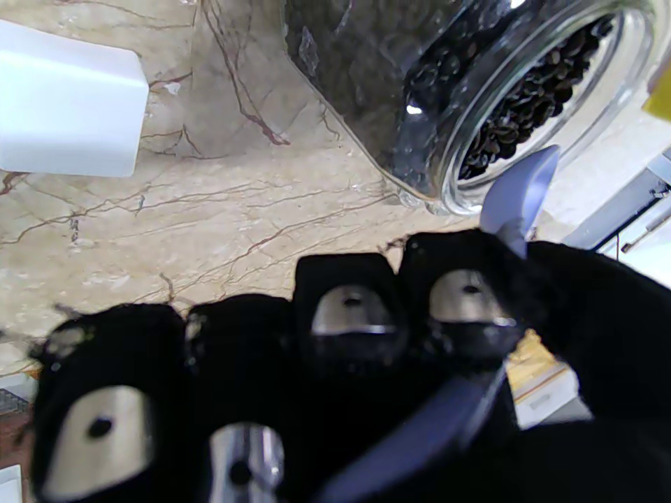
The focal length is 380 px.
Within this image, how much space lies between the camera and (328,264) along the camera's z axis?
9.7 centimetres

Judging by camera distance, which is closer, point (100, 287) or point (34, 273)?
point (34, 273)

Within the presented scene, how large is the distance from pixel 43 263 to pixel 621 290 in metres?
0.313

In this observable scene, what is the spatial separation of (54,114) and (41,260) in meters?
0.135

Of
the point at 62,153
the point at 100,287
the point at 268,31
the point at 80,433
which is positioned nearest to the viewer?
the point at 80,433

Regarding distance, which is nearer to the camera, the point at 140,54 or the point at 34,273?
the point at 140,54

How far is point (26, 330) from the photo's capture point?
29.5 centimetres

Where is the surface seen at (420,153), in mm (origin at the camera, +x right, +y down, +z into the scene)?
(32, -37, 145)

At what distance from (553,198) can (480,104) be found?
601 millimetres

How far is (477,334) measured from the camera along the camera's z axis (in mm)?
87

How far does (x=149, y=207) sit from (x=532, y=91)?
0.777ft

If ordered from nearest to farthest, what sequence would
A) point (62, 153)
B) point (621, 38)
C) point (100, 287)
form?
point (621, 38)
point (62, 153)
point (100, 287)

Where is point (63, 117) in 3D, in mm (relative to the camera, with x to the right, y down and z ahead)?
(-120, -59, 164)

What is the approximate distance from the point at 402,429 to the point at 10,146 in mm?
196

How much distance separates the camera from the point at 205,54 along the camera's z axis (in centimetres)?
20.2

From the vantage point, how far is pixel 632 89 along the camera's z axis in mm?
155

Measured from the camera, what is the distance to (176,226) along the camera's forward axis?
0.939 ft

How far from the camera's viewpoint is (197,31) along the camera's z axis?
0.625 feet

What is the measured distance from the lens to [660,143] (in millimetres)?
681

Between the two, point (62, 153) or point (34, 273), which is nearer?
point (62, 153)

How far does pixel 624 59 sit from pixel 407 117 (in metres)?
0.094

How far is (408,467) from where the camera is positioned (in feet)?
0.233

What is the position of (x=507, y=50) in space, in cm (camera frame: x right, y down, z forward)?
(5.2, -6.1, 11.6)
